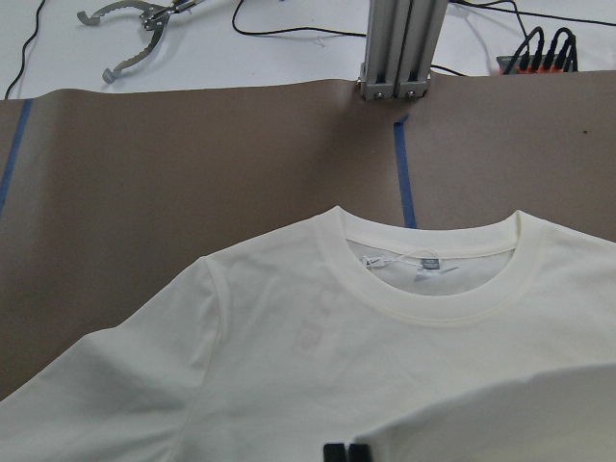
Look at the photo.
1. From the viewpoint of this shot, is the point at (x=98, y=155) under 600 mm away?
yes
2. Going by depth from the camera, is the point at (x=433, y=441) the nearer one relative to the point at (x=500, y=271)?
yes
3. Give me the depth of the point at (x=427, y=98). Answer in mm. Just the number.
468
